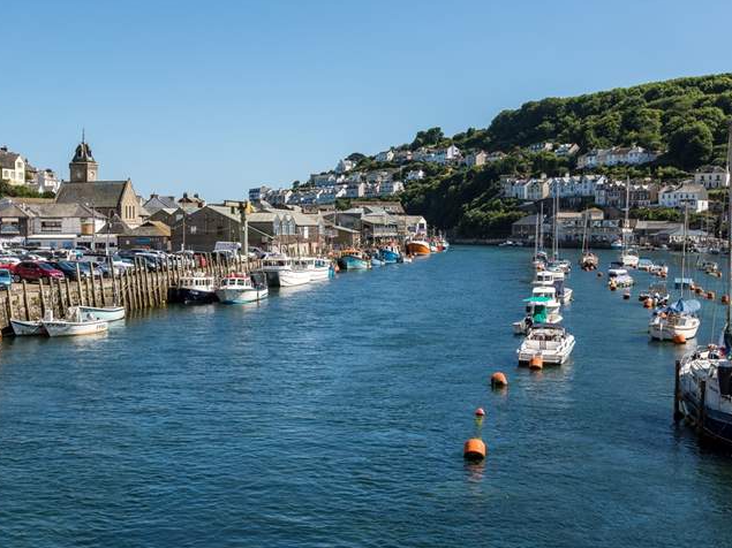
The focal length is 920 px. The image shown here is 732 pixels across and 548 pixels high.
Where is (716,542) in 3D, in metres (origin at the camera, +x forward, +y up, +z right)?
(22.37, -6.33, 8.20)

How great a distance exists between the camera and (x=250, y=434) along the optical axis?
30.8 meters

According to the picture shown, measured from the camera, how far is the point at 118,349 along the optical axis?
48.8m

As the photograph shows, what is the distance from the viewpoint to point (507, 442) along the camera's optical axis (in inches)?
1212

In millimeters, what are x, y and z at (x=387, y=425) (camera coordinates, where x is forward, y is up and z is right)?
(32784, -5357, 742)

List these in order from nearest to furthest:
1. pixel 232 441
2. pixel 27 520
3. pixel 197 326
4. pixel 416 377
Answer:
pixel 27 520 < pixel 232 441 < pixel 416 377 < pixel 197 326

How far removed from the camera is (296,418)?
110ft

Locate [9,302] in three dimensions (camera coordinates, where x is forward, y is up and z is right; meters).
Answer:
(52.54, -1.66, -20.75)

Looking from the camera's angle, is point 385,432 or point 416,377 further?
point 416,377

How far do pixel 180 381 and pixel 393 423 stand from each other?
11293 millimetres

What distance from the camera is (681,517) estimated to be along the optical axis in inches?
943

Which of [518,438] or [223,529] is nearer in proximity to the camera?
[223,529]

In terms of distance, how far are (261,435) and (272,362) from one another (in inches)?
607

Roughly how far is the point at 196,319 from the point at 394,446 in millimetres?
36976

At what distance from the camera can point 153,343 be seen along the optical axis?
5154 cm

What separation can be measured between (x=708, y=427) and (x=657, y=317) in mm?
28976

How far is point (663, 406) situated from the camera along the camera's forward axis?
37.1 m

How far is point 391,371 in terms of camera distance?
44202 millimetres

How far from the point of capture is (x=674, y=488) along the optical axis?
2620cm

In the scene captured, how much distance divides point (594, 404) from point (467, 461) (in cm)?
1076

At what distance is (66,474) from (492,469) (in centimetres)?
1233

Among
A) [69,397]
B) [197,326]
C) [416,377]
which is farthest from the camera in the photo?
[197,326]
